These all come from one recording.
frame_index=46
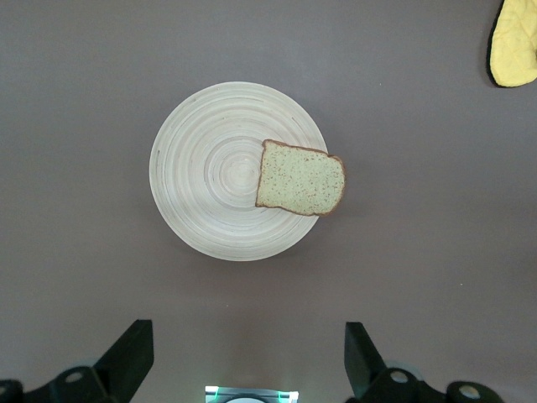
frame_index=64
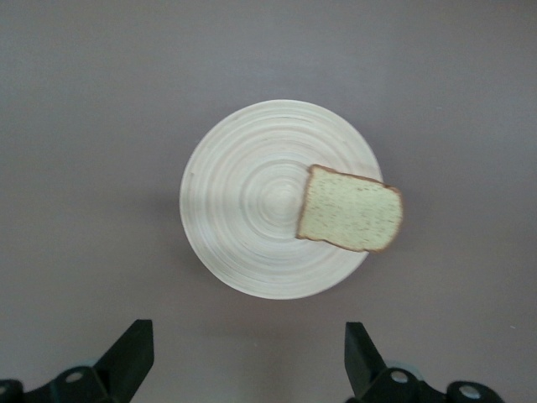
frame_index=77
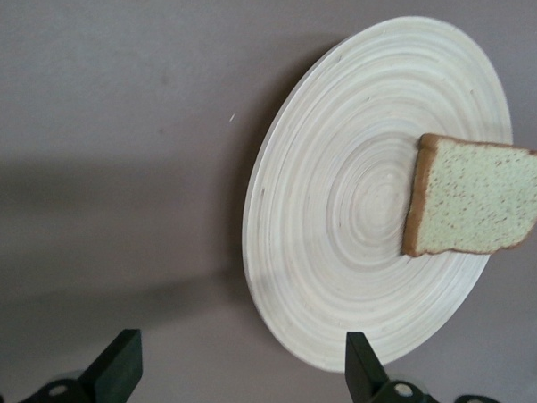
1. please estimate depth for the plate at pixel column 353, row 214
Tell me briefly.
It's 305 millimeters away.
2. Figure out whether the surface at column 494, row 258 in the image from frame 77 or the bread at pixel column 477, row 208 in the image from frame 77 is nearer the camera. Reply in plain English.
Closer: the bread at pixel column 477, row 208 in the image from frame 77
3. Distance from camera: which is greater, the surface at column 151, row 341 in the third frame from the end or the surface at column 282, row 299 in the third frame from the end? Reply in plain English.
The surface at column 282, row 299 in the third frame from the end, by depth.
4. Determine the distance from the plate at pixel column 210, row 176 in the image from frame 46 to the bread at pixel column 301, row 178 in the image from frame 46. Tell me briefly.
The distance is about 159 millimeters.
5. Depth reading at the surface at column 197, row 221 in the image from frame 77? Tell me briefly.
Depth: 252 millimeters.
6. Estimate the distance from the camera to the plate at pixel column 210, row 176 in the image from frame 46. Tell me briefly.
568 millimeters or so.
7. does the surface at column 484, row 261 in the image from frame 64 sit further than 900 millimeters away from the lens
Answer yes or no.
No.
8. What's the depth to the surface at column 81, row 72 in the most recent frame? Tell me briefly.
Somewhere near 198 millimeters.
